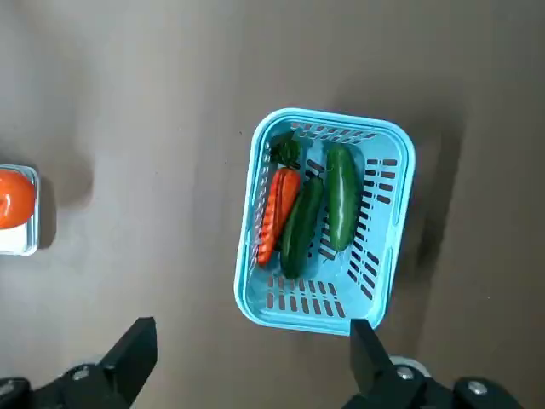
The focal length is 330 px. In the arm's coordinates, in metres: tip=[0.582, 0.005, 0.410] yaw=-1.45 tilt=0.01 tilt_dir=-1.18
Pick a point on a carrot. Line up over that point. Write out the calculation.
Carrot: at (286, 181)
Spot straight below the gripper: (267, 213)
Gap right in the image ≈ 0.029 m
Gap up in the image ≈ 0.052 m
Image right, in the arm's axes = (cos(yaw), sin(yaw)) = (cos(-1.45), sin(-1.45)) = (0.121, -0.993)
Image up, in the arm's axes = (-sin(yaw), cos(yaw)) = (0.993, 0.121)
Move = gap right * image right + gap up * image up = 0.029 * (0.121, -0.993) + 0.052 * (0.993, 0.121) = (0.055, -0.023) m
New position = tip + move = (0.582, 0.005) + (0.055, -0.023) = (0.637, -0.018) m
Length of the move = sqrt(0.055^2 + (-0.023)^2) = 0.060 m
Lined up before moving (within 0.02 m)? 0.060 >= 0.02, so no
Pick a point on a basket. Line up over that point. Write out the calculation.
Basket: at (343, 285)
Spot straight below the gripper: (267, 213)
Gap right in the image ≈ 0.122 m
Gap up in the image ≈ -0.118 m
Image right, in the arm's axes = (cos(yaw), sin(yaw)) = (cos(-1.45), sin(-1.45)) = (0.121, -0.993)
Image up, in the arm's axes = (-sin(yaw), cos(yaw)) = (0.993, 0.121)
Move = gap right * image right + gap up * image up = 0.122 * (0.121, -0.993) + (-0.118) * (0.993, 0.121) = (-0.102, -0.135) m
New position = tip + move = (0.582, 0.005) + (-0.102, -0.135) = (0.480, -0.130) m
Length of the move = sqrt((-0.102)^2 + (-0.135)^2) = 0.169 m
Lined up before moving (within 0.02 m)? 0.169 >= 0.02, so no
